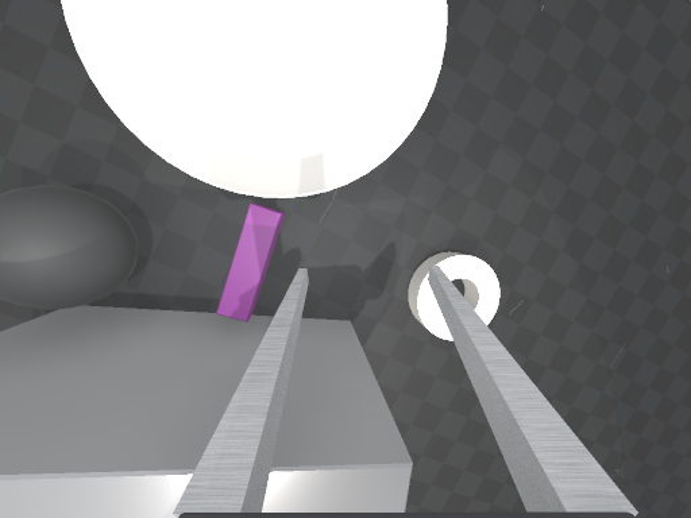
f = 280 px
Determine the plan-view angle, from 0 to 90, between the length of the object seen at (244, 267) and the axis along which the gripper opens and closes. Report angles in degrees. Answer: 70 degrees
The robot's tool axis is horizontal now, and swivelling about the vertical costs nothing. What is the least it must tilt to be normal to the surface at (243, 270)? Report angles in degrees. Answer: 90 degrees
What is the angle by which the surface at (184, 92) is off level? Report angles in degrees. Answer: 0 degrees
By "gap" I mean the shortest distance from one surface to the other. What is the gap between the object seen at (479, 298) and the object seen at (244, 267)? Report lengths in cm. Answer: 11 centimetres
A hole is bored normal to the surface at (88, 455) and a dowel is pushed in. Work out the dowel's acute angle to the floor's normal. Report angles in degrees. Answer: 90 degrees
